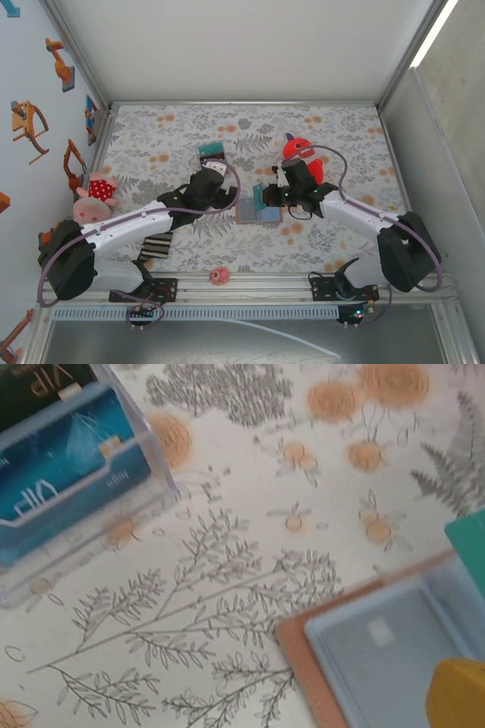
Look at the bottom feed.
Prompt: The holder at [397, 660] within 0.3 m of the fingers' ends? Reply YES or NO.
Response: YES

